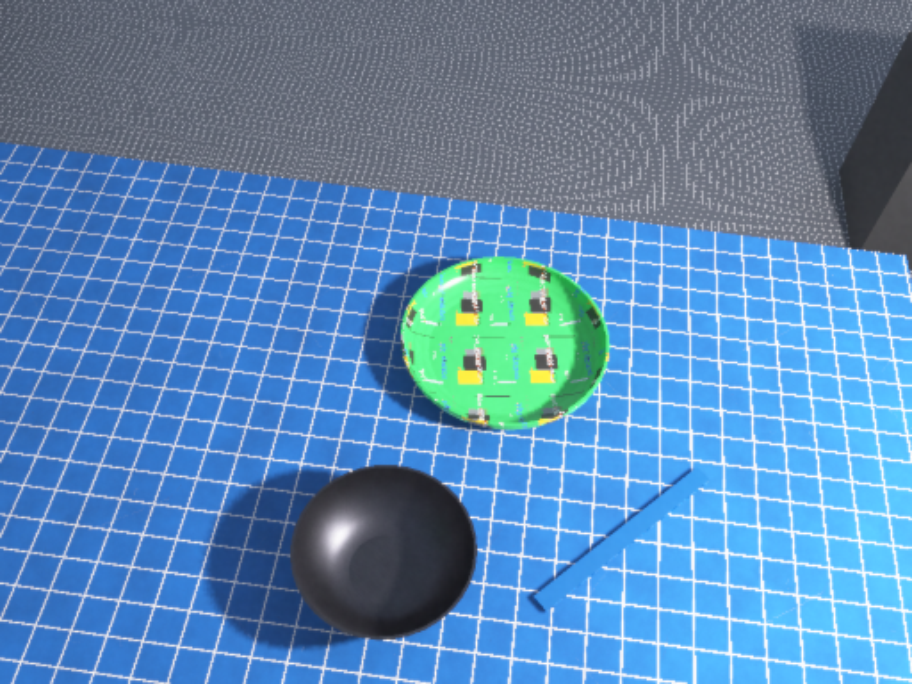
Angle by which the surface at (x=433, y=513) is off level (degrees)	51
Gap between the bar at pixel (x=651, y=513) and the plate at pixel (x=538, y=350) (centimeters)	13
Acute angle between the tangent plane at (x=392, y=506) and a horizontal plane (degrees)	44
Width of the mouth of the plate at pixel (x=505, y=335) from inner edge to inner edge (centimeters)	23
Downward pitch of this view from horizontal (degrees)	54
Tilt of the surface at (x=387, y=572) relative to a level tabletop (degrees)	0
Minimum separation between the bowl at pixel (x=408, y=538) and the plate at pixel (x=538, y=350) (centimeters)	9
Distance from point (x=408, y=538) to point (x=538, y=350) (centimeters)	28
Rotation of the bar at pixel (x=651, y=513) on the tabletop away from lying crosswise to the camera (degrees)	39
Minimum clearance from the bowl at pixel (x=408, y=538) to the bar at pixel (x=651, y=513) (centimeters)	7
